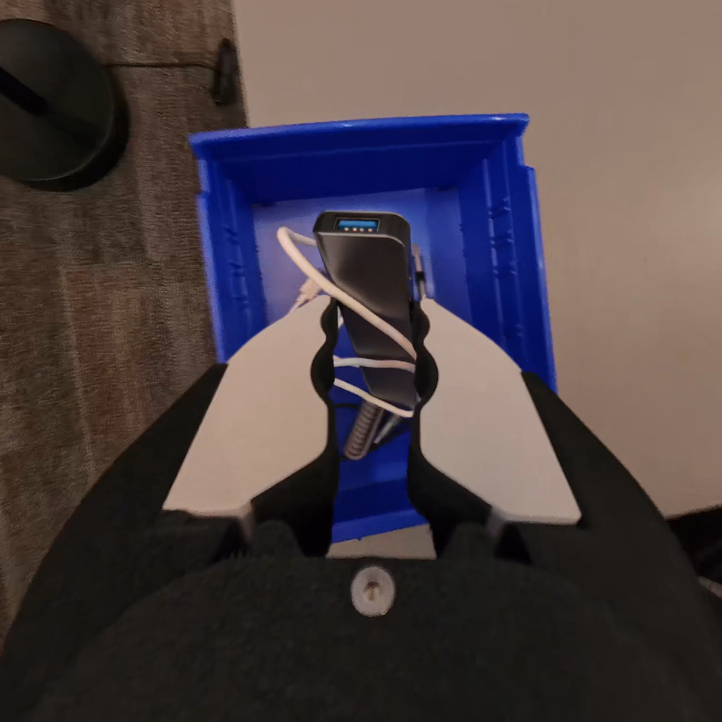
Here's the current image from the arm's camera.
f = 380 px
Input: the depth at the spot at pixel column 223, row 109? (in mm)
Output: 980 mm.
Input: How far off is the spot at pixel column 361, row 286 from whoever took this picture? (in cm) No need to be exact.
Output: 13 cm.
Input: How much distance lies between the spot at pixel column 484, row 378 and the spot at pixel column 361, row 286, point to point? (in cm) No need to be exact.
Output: 6 cm.
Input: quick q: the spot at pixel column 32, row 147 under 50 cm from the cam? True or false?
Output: False.
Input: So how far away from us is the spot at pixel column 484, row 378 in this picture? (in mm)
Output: 90 mm.
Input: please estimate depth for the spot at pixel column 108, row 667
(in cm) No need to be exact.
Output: 5 cm.
